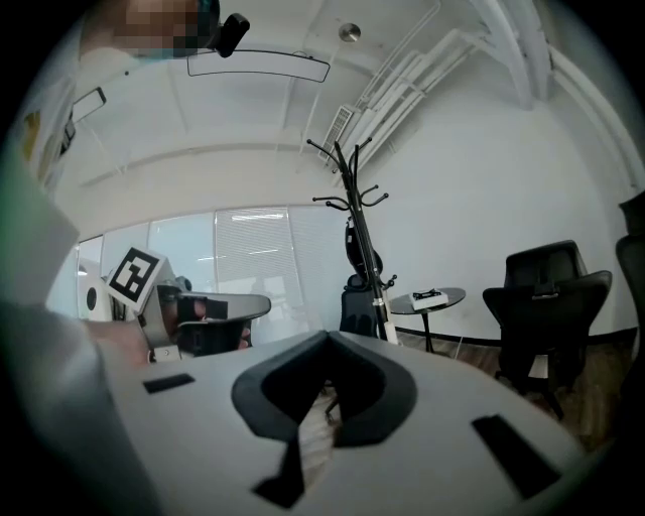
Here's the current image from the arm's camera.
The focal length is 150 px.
Give me the depth of pixel 433,254. (Unit: meters) Answer in JSON.
Answer:
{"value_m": 1.62}
distance camera pixel 388,204
(Unit: meters) Answer in JSON.
Answer:
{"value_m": 2.20}
Hey, which is nearer the camera, pixel 198,200 or pixel 338,192? Answer in JSON.
Answer:
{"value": "pixel 198,200"}
Would you say pixel 239,263 or pixel 389,214 is farther from the camera? Answer in JSON.
Answer:
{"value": "pixel 389,214"}
Estimate depth: pixel 247,177. (Unit: meters) Answer in JSON.
Answer:
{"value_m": 2.12}
